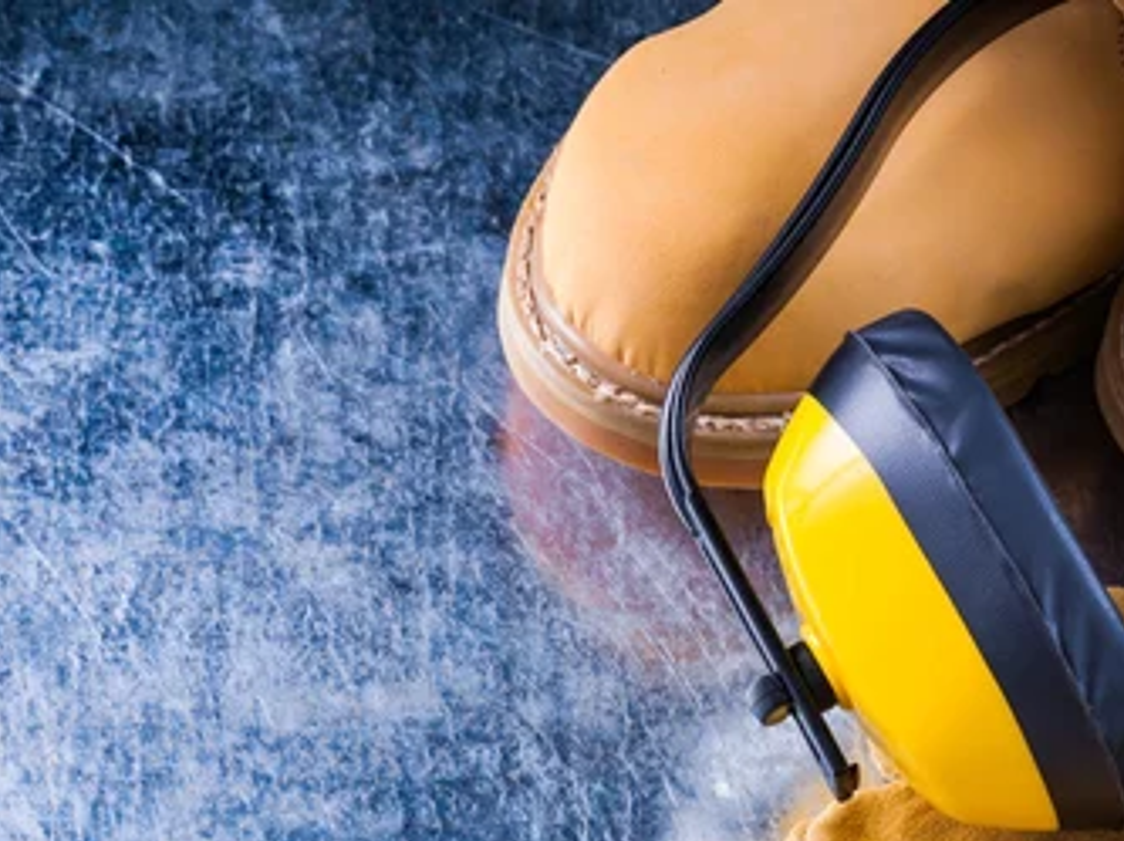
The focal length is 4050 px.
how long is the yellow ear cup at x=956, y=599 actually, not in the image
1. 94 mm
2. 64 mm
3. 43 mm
1
